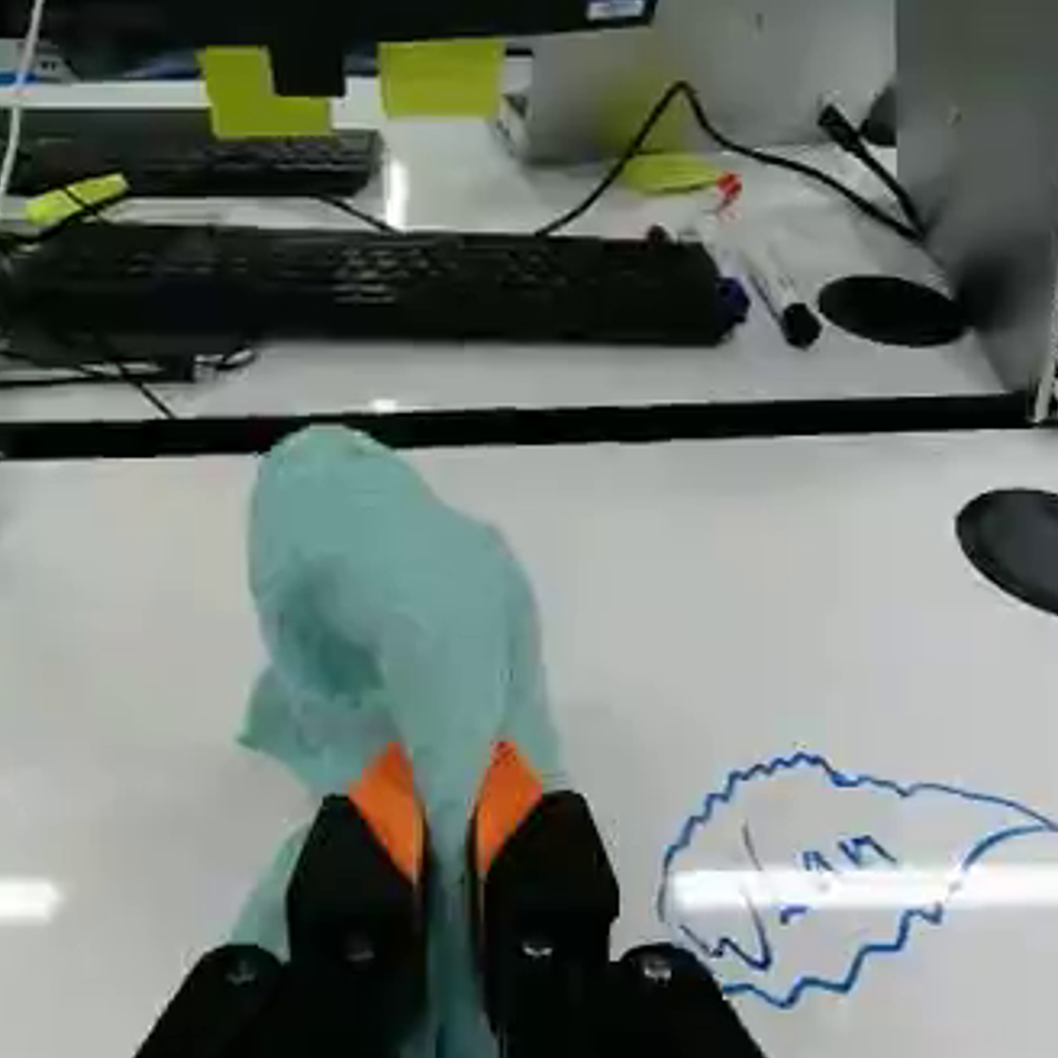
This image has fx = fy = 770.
<question>Vertically in the frame, which direction is the keyboard located at (237, 282) from the towel located at (395, 604): down or up?
A) up
B) down</question>
<answer>A)</answer>
<question>If the keyboard located at (237, 282) is the reference, is the towel located at (395, 604) farther from the camera or closer?
A) farther
B) closer</question>
<answer>B)</answer>
